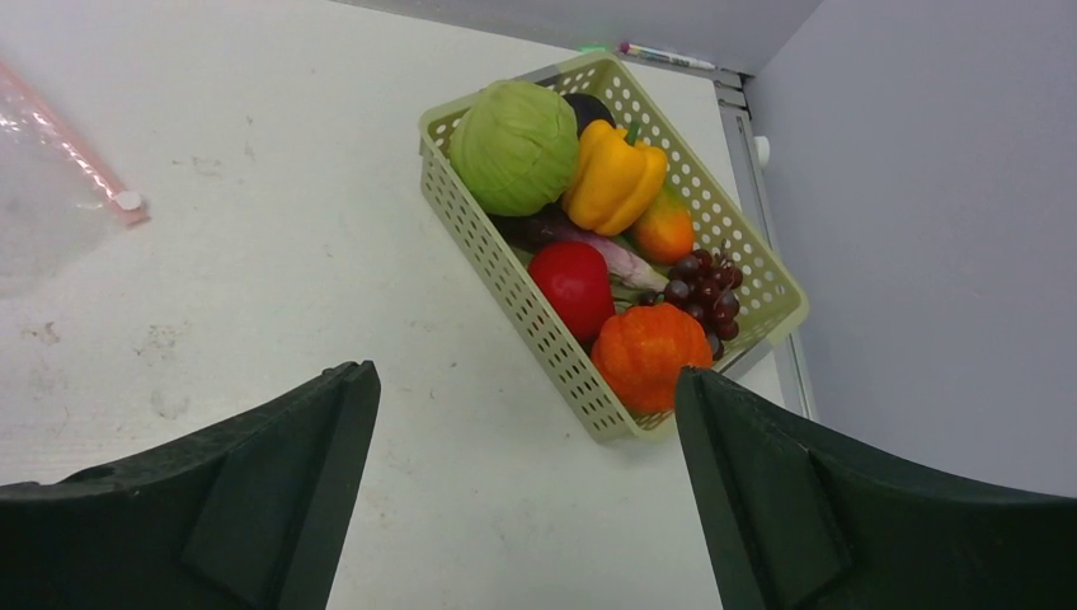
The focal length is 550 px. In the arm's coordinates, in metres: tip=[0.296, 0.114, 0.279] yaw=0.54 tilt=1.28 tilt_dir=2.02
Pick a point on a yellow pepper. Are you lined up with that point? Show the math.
Yellow pepper: pixel (611, 193)
Where the gripper would land if it went straight down: (417, 472)
Error right in the picture ≈ 0.122 m
Error up in the picture ≈ 0.200 m
Picture right, in the arm's axes = (cos(yaw), sin(yaw)) = (cos(0.54), sin(0.54)) = (0.858, 0.514)
Picture up, in the arm's axes = (-sin(yaw), cos(yaw)) = (-0.514, 0.858)
Move = error right × picture right + error up × picture up = 0.122 × (0.858, 0.514) + 0.200 × (-0.514, 0.858) = (0.002, 0.234) m
New position = tip + move = (0.296, 0.114) + (0.002, 0.234) = (0.298, 0.348) m
Length of the move = √(0.002² + 0.234²) = 0.234 m
Lined up (within 0.02 m)? 0.234 ≥ 0.02, so no
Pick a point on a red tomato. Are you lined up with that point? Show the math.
Red tomato: pixel (570, 273)
Where the gripper would land if it went straight down: (417, 472)
Error right in the picture ≈ 0.093 m
Error up in the picture ≈ 0.136 m
Picture right, in the arm's axes = (cos(yaw), sin(yaw)) = (cos(0.54), sin(0.54)) = (0.858, 0.514)
Picture up, in the arm's axes = (-sin(yaw), cos(yaw)) = (-0.514, 0.858)
Move = error right × picture right + error up × picture up = 0.093 × (0.858, 0.514) + 0.136 × (-0.514, 0.858) = (0.010, 0.164) m
New position = tip + move = (0.296, 0.114) + (0.010, 0.164) = (0.306, 0.278) m
Length of the move = √(0.010² + 0.164²) = 0.164 m
Lined up (within 0.02 m)? 0.164 ≥ 0.02, so no
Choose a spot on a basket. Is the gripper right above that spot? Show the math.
Basket: pixel (592, 73)
Where the gripper would land if it went straight down: (417, 472)
Error right in the picture ≈ 0.125 m
Error up in the picture ≈ 0.351 m
Picture right, in the arm's axes = (cos(yaw), sin(yaw)) = (cos(0.54), sin(0.54)) = (0.858, 0.514)
Picture up, in the arm's axes = (-sin(yaw), cos(yaw)) = (-0.514, 0.858)
Move = error right × picture right + error up × picture up = 0.125 × (0.858, 0.514) + 0.351 × (-0.514, 0.858) = (-0.073, 0.365) m
New position = tip + move = (0.296, 0.114) + (-0.073, 0.365) = (0.223, 0.479) m
Length of the move = √((-0.073)² + 0.365²) = 0.372 m
Lined up (within 0.02 m)? 0.372 ≥ 0.02, so no
